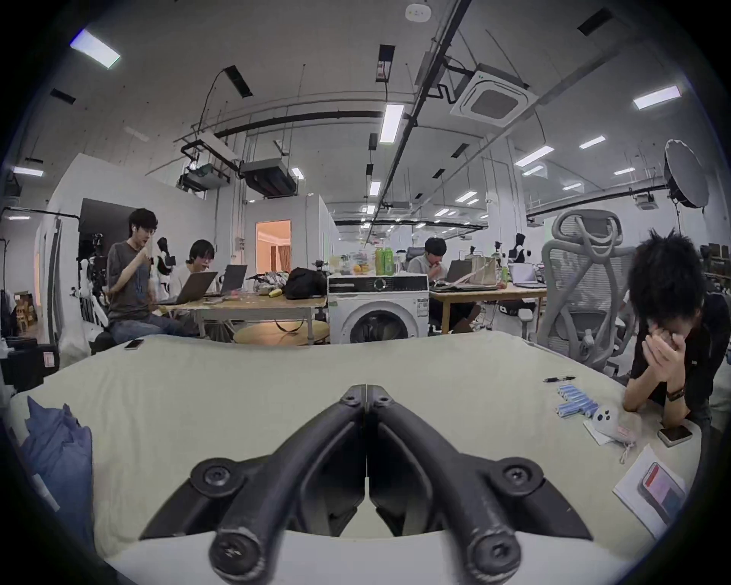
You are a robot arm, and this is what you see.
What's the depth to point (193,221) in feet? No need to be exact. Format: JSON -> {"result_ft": 14}
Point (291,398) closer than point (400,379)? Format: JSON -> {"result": true}
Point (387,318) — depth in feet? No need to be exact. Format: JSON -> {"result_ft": 4}
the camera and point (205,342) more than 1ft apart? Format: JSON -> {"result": true}
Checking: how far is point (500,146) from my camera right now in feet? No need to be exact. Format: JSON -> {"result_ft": 16}
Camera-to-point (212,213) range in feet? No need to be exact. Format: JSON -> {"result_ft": 16}
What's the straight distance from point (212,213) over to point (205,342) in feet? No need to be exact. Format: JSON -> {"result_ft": 19}
